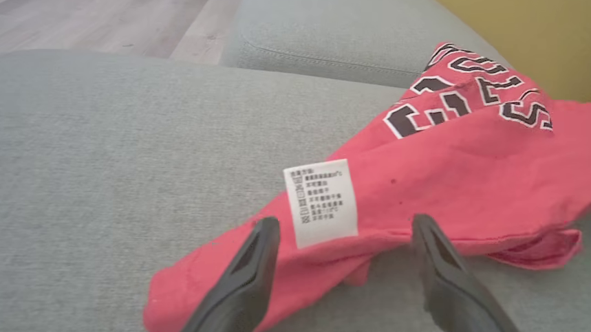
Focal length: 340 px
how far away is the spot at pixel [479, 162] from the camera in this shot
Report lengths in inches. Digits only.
8.0
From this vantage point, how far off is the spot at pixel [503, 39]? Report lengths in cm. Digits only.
73.7
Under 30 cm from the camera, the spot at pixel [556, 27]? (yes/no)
no
